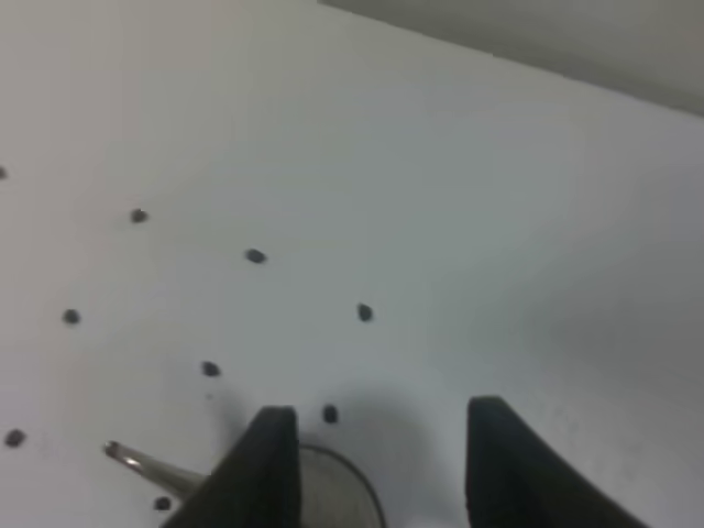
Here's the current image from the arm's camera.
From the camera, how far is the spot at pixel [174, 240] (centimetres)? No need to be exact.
~41 centimetres
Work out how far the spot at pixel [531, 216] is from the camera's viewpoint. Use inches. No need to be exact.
~17 inches
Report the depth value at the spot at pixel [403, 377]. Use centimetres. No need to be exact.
~39 centimetres
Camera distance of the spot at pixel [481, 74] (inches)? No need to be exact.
~18 inches
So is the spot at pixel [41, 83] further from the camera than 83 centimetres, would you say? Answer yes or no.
no
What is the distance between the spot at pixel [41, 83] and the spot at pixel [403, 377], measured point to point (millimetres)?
~308 millimetres
